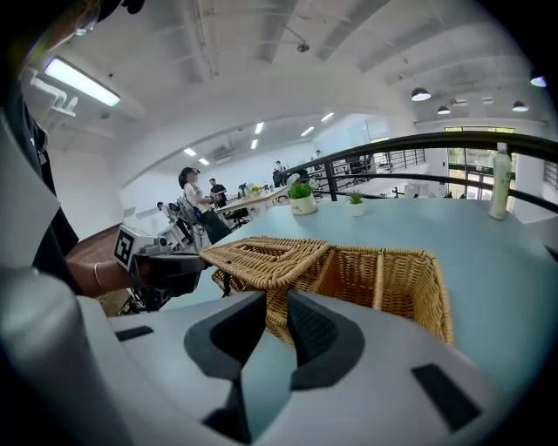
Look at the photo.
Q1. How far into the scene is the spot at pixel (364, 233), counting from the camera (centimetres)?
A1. Roughly 32.5 centimetres from the viewpoint.

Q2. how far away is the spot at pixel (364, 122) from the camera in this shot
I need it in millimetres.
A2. 3862 millimetres.

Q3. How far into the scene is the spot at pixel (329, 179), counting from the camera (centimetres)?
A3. That's 135.5 centimetres.

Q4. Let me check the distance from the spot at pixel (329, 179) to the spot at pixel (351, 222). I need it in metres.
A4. Approximately 1.130 metres.

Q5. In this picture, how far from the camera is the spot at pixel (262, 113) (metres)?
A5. The camera is 2.098 metres from the spot at pixel (262, 113).

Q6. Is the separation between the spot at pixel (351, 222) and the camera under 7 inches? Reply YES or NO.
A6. NO

